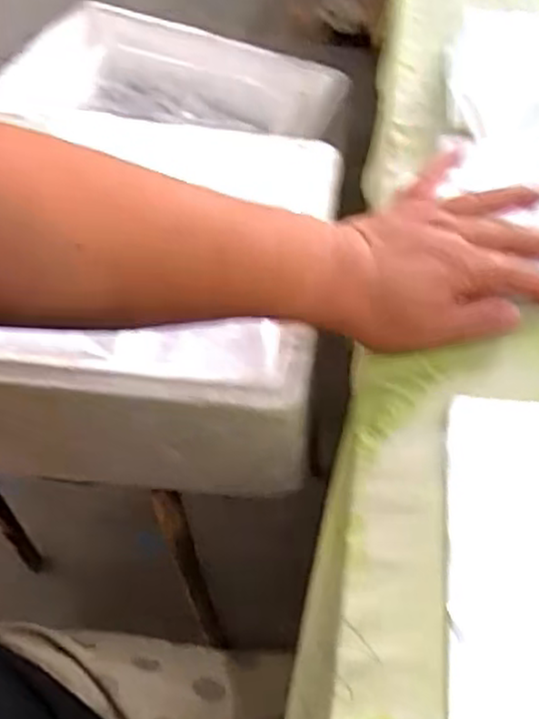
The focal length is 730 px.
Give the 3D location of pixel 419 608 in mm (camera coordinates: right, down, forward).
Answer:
(75, 125, 355)

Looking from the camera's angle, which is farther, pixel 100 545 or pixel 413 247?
pixel 100 545

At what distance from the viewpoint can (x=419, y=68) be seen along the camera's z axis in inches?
23.99

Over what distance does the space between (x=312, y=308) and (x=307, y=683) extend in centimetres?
20.8

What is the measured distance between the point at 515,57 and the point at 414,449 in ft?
1.14

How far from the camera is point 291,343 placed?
1.710ft

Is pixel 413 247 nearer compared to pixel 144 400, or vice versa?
pixel 413 247

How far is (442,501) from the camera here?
386mm

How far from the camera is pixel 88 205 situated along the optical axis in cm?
37.9

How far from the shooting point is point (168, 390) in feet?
1.64

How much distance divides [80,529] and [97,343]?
626mm

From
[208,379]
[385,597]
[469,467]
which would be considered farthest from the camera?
[208,379]

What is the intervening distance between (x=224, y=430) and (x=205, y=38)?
1040 millimetres

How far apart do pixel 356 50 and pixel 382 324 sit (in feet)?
5.07

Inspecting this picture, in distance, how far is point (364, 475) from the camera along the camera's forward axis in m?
0.40

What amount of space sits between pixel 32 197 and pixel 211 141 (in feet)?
1.05

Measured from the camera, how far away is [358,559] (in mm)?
370

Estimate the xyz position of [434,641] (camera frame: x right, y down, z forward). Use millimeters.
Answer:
(81, 138, 346)

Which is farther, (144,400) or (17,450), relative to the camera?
(17,450)

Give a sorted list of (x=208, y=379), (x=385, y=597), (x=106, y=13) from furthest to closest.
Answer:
(x=106, y=13) > (x=208, y=379) > (x=385, y=597)

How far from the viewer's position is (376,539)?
1.234ft

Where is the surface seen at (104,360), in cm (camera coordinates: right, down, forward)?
(-10.8, 0.1, 50.9)

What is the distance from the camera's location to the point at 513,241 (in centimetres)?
44.4
